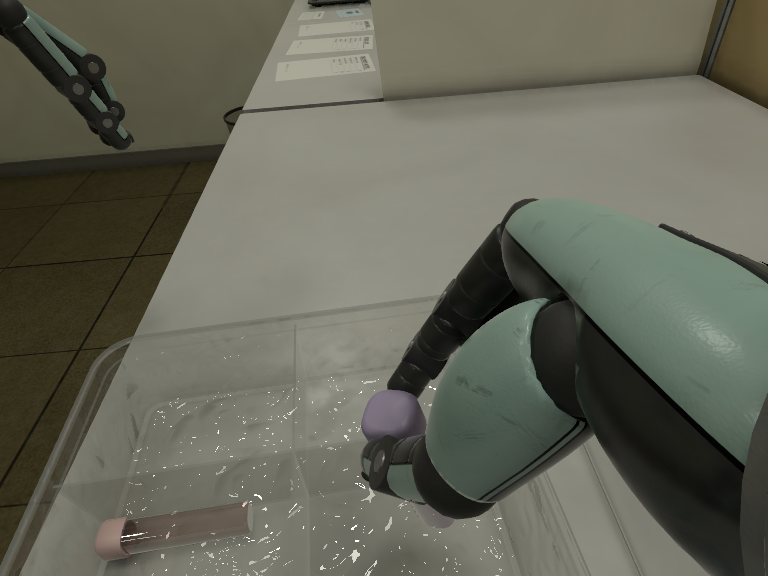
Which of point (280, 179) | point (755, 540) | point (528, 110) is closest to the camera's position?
point (755, 540)

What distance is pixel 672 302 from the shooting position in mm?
68

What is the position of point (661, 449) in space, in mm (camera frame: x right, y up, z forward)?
(35, -20, 60)

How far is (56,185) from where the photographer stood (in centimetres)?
242.7

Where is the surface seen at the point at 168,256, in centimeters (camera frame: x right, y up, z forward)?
(-83.7, 12.2, 186.4)

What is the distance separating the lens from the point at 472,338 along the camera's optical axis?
0.100m

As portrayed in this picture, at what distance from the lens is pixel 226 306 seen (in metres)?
0.443

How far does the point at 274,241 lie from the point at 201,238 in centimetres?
8.6

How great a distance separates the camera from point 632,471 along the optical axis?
6.6 cm

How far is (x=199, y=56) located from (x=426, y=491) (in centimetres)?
256.0

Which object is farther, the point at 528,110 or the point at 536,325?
the point at 528,110

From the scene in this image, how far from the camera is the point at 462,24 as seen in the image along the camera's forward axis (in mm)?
789

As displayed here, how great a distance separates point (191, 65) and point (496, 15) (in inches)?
76.10

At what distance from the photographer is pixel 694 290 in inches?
2.68

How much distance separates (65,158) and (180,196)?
781 millimetres

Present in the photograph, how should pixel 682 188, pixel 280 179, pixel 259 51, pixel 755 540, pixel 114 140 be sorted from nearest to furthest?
1. pixel 755 540
2. pixel 114 140
3. pixel 682 188
4. pixel 280 179
5. pixel 259 51

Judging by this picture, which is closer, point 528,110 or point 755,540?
point 755,540

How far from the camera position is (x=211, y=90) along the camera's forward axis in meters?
2.337

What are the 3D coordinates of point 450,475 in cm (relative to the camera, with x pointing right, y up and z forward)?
(1.5, -4.1, 10.5)

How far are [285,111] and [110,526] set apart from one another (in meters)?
0.728

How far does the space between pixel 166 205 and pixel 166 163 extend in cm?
48.3

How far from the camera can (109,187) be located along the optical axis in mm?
2371

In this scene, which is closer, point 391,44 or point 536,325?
point 536,325
